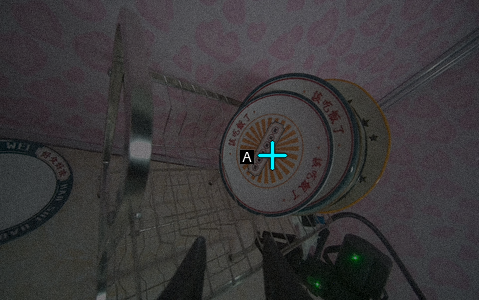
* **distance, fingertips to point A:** 183 mm
